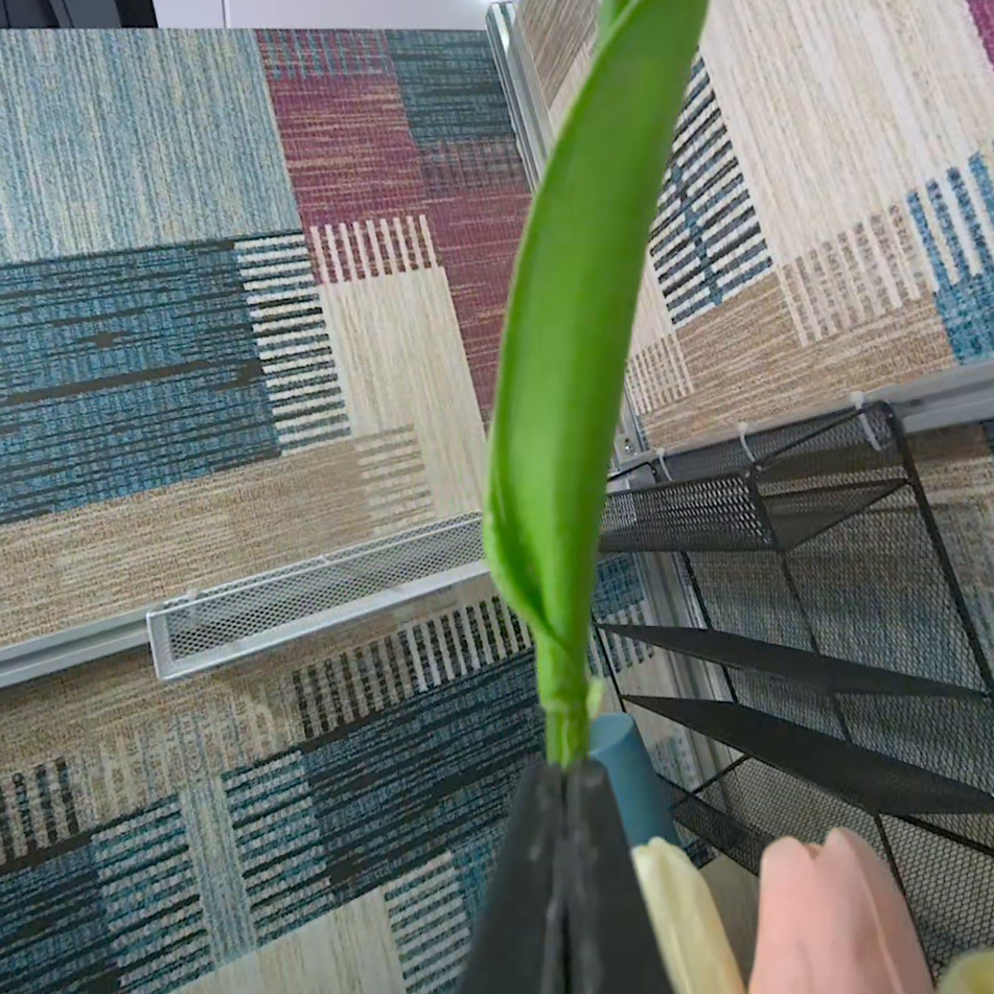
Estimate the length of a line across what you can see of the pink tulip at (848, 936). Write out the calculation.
Real size ≈ 3.1 cm
Endpoints: (758, 936), (916, 936)
Size in the image = 916 − 758 = 158 px
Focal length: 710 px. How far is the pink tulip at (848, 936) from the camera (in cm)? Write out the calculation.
Distance from the camera = focal length × real size ÷ size in the image = 710 × 3.1 ÷ 158 = 13.9 cm
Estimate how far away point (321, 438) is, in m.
0.72
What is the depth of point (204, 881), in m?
0.62
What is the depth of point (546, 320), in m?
0.09
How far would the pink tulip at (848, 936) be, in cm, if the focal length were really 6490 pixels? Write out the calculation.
Distance from the camera = focal length × real size ÷ size in the image = 6490 × 3.1 ÷ 158 = 127.3 cm
